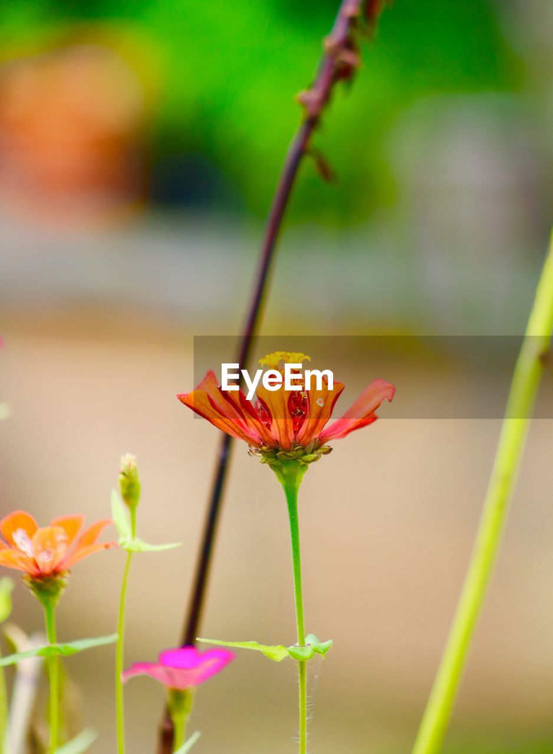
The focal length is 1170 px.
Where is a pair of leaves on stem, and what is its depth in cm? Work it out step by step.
Position in the image: (280, 648)
Edges: (197, 640), (328, 650)
Size in the image = √((328 − 197)² + (650 − 640)²) = 131 px
True size ≈ 3.3 cm
Distance = focal length × true size ÷ size in the image = 1170 × 3.3 ÷ 131 = 29.5 cm
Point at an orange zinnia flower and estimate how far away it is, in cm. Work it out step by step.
Position in the image: (285, 413)
Edges: (177, 396), (375, 416)
Size in the image = √((375 − 177)² + (416 − 396)²) = 199 px
True size ≈ 5.1 cm
Distance = focal length × true size ÷ size in the image = 1170 × 5.1 ÷ 199 = 30.0 cm
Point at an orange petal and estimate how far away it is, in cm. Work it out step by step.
Position in the image: (219, 409)
Edges: (196, 389), (258, 444)
Size in the image = √((258 − 196)² + (444 − 389)²) = 83 px
True size ≈ 2.0 cm
Distance = focal length × true size ÷ size in the image = 1170 × 2.0 ÷ 83 = 28.2 cm
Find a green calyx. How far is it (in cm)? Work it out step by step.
Position in the image: (290, 455)
Edges: (250, 455), (331, 451)
Size in the image = √((331 − 250)² + (455 − 451)²) = 81 px
True size ≈ 2.1 cm
Distance = focal length × true size ÷ size in the image = 1170 × 2.1 ÷ 81 = 30.3 cm
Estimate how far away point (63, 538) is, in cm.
33.4
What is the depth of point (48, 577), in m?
0.33
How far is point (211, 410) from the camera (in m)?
0.29
